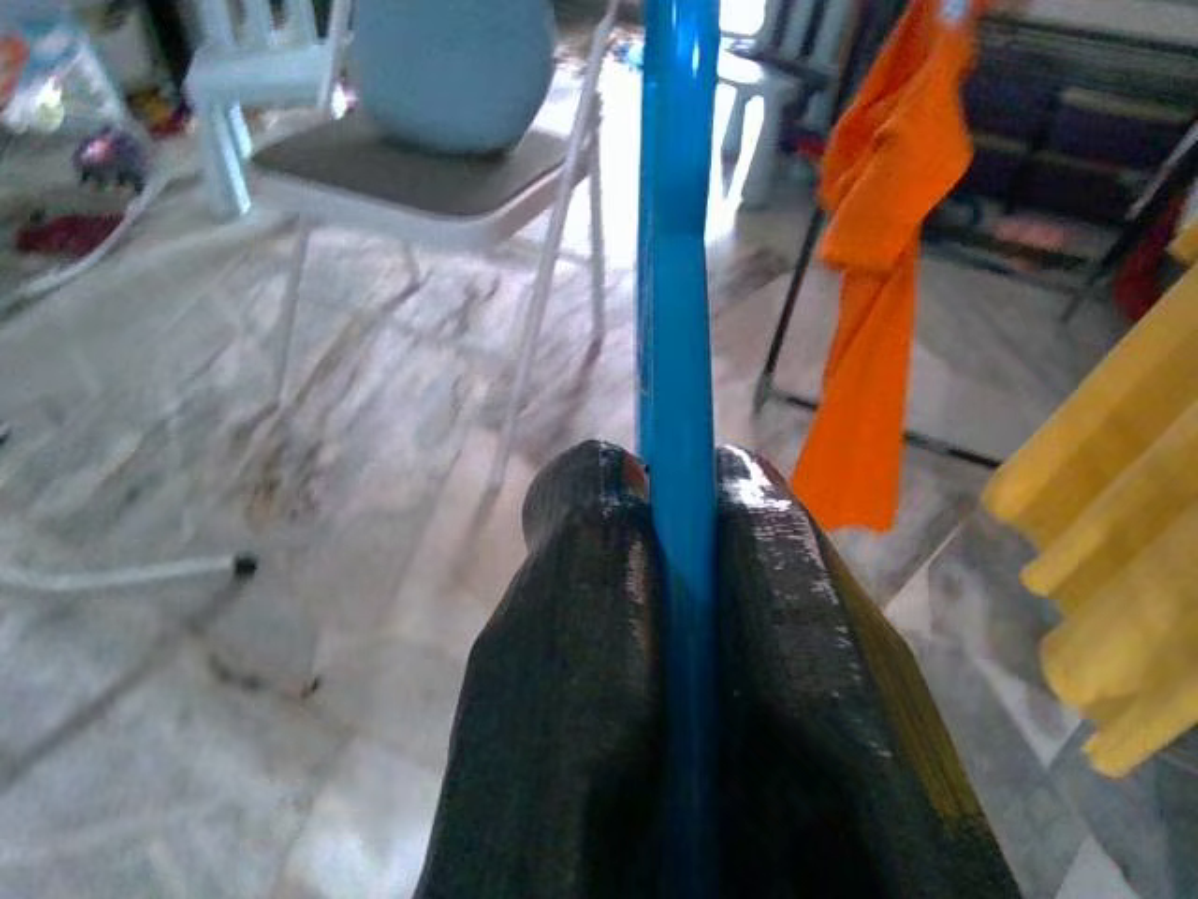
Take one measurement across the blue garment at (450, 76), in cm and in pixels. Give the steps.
Physical size: about 25.5 cm
Endpoints: (356, 76), (551, 76)
Apparent size = 551 - 356 = 195 px
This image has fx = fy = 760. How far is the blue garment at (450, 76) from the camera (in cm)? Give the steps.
Depth = focal length * physical size / apparent size = 760 * 25.5 / 195 = 99.4 cm
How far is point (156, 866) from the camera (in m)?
0.751
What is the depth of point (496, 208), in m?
0.907
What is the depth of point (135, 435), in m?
1.155
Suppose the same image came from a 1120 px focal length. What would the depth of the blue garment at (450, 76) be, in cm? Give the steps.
Depth = focal length * physical size / apparent size = 1120 * 25.5 / 195 = 146.5 cm
